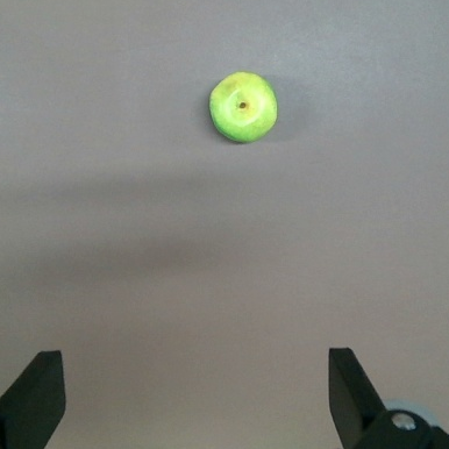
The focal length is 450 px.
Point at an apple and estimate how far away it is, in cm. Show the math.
Pixel: (242, 101)
Opposite edges: (243, 71), (243, 141)
Apparent size = 141 − 71 = 70 px
True size ≈ 8.0 cm
Depth = focal length × true size ÷ apparent size = 450 × 8.0 ÷ 70 = 51.4 cm
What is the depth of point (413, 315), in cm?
61.3
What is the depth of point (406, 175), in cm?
57.9
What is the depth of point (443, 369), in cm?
62.6
